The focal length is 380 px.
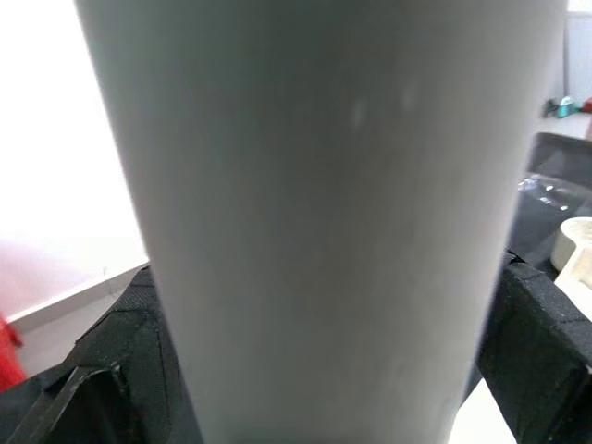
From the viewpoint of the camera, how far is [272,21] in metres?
0.037

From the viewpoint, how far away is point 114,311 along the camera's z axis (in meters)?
0.070

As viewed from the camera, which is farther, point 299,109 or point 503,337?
point 503,337

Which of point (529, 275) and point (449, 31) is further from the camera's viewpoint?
point (529, 275)

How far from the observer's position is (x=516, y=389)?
6.9 centimetres

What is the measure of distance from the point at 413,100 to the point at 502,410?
2.74 inches

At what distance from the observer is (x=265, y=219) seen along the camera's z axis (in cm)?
4.4

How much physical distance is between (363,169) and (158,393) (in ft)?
0.188

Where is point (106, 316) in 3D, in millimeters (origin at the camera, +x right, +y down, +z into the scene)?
(-35, 19, 70)

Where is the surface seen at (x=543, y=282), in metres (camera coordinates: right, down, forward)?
(0.049, 0.013, 0.071)

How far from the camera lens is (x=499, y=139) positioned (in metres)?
0.045

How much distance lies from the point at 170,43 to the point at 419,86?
0.088ft

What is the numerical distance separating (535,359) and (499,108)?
0.048 m

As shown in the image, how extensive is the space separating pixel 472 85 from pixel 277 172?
2.3 cm

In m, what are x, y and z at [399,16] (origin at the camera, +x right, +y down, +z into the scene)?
(0.011, -0.020, 0.037)

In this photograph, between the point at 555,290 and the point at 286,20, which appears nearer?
the point at 286,20

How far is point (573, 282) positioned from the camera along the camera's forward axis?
0.950 ft

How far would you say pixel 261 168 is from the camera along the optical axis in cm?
4.1

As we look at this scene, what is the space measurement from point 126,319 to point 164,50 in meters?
0.049

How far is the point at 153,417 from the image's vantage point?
68 millimetres

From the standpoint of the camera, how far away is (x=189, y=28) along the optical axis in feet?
0.128
